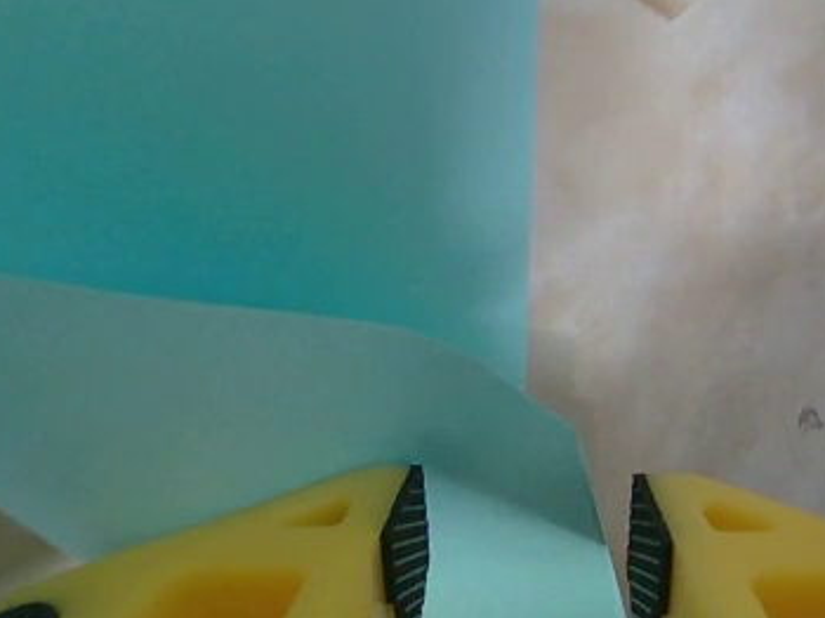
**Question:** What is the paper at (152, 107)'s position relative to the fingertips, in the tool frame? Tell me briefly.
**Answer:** 3.3 cm to the left, 4.2 cm up and 0.5 cm forward from the fingertips.

